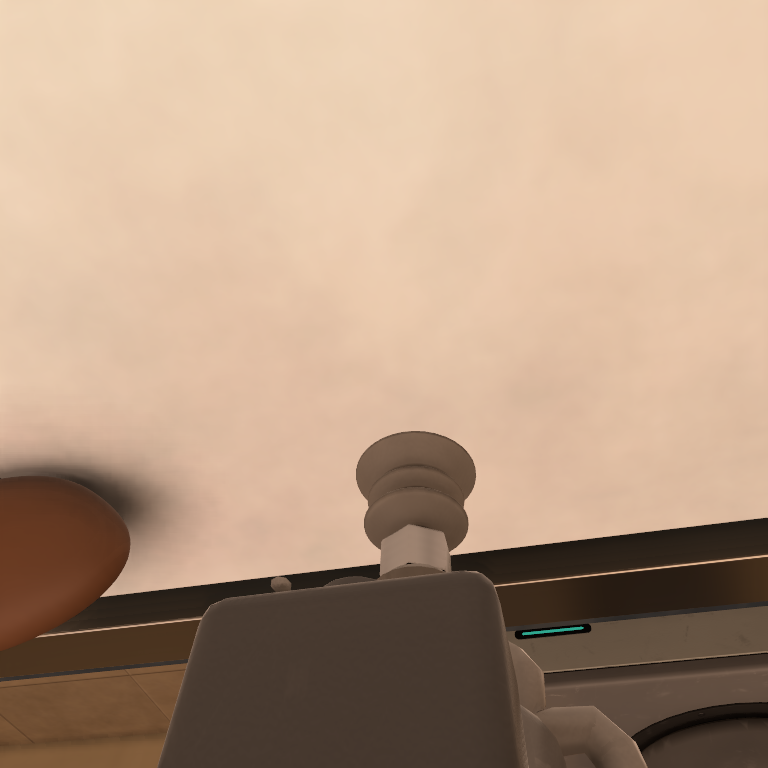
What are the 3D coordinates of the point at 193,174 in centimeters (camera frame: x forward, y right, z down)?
(19.9, -5.9, -6.5)

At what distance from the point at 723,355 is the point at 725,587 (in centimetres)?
15.9

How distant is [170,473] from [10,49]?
0.542ft

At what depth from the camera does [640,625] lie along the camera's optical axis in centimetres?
44.4

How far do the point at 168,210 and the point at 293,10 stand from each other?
0.072 meters

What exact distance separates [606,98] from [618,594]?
0.252 meters

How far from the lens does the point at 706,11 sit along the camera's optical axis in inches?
6.63

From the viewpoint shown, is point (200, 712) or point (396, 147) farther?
point (396, 147)

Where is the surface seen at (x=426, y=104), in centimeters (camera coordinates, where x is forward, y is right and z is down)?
(18.4, 1.2, -8.0)

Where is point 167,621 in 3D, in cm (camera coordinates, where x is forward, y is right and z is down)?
(36.5, -12.3, 13.5)

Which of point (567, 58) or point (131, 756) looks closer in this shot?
point (567, 58)

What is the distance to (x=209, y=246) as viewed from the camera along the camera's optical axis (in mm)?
213

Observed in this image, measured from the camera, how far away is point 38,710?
2.304 metres

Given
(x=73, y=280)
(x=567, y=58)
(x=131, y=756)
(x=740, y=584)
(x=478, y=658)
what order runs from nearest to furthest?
(x=478, y=658) < (x=567, y=58) < (x=73, y=280) < (x=740, y=584) < (x=131, y=756)

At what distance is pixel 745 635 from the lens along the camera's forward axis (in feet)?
1.384

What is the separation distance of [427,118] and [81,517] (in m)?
0.196

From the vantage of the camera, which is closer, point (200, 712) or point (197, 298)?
point (200, 712)

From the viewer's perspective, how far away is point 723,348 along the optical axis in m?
0.231

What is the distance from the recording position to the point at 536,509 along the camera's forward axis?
0.285 meters

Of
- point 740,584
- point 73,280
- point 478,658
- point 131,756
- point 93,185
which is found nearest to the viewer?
point 478,658

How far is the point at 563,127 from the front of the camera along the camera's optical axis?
18.7 cm

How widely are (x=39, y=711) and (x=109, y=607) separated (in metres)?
2.439

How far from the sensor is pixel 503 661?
0.189 feet
